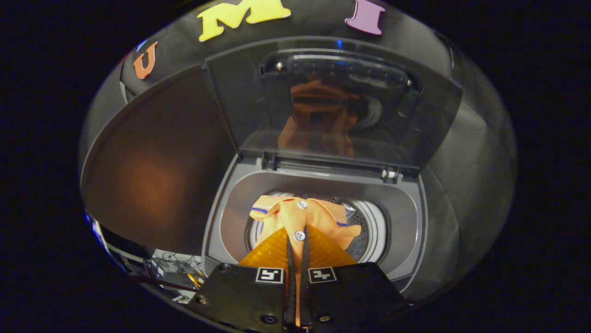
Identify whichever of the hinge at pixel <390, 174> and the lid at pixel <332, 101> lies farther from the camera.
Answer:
The hinge.
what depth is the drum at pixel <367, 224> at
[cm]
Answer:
23 centimeters.
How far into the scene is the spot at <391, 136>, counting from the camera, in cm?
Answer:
17 centimeters.
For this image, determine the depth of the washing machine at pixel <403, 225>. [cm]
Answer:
18 centimeters.
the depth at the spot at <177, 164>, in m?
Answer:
0.19 meters.
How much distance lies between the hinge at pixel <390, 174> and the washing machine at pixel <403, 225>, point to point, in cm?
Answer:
10 centimeters.
